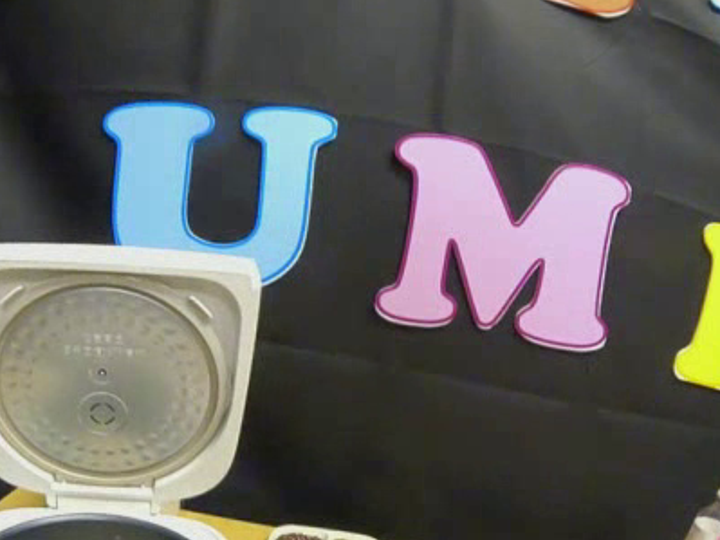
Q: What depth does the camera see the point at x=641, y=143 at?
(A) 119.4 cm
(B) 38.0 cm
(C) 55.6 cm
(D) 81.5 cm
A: (D) 81.5 cm
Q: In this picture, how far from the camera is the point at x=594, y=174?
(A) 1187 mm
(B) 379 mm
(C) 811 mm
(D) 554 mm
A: (C) 811 mm
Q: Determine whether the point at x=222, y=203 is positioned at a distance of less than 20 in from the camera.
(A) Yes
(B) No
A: (B) No
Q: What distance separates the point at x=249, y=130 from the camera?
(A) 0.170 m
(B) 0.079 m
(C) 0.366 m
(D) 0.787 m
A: (D) 0.787 m
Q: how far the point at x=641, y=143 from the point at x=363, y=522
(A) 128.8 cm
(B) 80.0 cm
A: (B) 80.0 cm
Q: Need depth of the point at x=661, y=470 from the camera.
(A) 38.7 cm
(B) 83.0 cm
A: (B) 83.0 cm
